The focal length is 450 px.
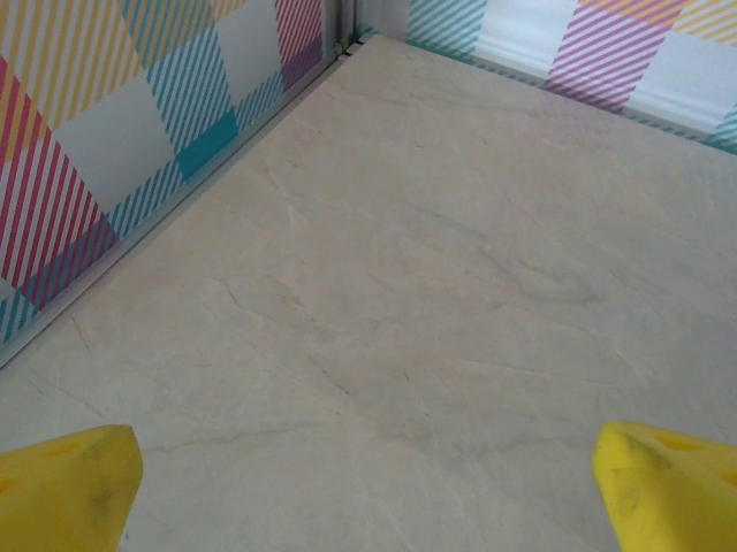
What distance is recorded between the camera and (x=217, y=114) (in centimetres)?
45.0

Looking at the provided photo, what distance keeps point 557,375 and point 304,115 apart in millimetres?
327

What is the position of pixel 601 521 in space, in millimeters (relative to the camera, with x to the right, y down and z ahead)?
(137, 139, 255)

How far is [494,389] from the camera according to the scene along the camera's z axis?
0.973ft

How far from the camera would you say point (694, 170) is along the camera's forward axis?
423 mm

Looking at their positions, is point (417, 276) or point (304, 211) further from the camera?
point (304, 211)

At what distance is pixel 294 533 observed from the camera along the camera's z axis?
0.246 m

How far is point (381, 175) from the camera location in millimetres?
403

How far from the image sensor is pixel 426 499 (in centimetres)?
25.8

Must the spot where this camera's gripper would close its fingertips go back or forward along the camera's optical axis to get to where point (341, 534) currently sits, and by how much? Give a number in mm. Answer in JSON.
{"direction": "forward", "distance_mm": 154}

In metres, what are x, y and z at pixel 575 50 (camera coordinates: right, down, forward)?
(0.220, -0.235, 0.463)

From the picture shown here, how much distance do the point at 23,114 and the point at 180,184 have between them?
0.541ft

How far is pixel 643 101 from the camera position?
18.31 inches

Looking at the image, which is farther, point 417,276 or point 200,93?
point 200,93

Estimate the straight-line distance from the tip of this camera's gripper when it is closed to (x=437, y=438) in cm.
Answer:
20.1

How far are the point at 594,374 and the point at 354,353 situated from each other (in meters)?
0.164

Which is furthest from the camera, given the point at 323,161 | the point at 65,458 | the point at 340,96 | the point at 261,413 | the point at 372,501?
the point at 340,96

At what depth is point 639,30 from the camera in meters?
0.425

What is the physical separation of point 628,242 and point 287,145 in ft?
1.011

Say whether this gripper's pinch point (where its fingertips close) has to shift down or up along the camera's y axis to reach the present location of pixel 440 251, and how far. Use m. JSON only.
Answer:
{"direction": "up", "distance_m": 0.056}

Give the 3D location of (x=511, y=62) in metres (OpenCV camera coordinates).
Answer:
(0.168, -0.242, 0.504)

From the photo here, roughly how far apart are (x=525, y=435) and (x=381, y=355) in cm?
10.3

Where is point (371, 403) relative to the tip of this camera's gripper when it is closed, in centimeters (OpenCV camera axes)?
(0.5, 4.5, 19.6)

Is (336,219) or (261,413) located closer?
(261,413)

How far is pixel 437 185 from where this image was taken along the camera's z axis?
0.398 m

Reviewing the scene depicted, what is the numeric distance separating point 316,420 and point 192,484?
7.8 cm

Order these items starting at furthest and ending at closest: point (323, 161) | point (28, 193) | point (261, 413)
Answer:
point (323, 161) → point (28, 193) → point (261, 413)
